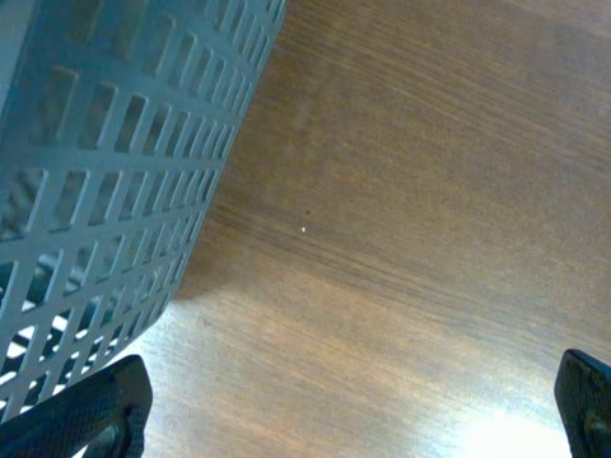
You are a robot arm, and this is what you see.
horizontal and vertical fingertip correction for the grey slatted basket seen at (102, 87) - 0.095 m left; 0.053 m up
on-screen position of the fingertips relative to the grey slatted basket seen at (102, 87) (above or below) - below
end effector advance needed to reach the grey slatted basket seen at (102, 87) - 0.091 m
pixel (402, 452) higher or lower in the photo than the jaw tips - lower
